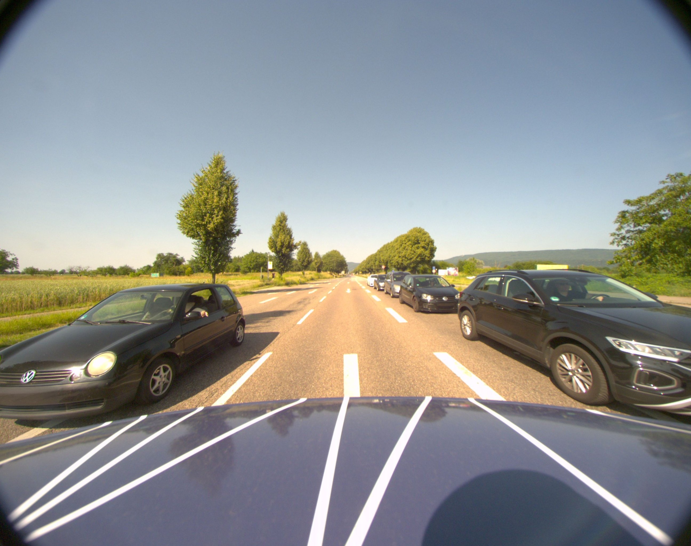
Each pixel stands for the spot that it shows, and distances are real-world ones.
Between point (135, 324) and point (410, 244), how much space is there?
77.3m

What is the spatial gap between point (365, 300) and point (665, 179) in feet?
99.1

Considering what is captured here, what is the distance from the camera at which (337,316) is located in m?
9.52

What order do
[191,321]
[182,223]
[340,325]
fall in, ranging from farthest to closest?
1. [182,223]
2. [340,325]
3. [191,321]

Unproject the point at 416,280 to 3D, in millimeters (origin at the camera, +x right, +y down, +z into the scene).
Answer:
(2952, 224, 10367)

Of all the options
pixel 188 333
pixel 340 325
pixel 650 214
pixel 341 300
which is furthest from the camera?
pixel 650 214

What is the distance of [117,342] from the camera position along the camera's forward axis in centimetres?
307

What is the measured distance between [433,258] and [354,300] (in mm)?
70647

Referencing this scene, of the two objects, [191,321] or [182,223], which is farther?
[182,223]

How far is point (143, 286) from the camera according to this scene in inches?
784

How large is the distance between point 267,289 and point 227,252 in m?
9.11

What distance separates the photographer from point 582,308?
4.18 meters

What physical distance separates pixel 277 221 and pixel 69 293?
26.6 metres

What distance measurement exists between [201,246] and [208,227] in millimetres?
1702

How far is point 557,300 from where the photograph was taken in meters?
4.22

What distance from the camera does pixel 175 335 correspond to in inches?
133

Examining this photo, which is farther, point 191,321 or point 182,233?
point 182,233

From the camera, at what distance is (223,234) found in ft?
60.8

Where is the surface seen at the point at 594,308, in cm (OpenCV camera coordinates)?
(408, 53, 400)

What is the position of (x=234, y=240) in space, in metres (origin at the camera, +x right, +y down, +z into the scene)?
(-8.91, -2.77, 19.27)

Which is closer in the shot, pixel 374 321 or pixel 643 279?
pixel 374 321

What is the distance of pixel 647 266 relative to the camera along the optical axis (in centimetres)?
2142

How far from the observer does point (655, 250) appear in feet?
68.7
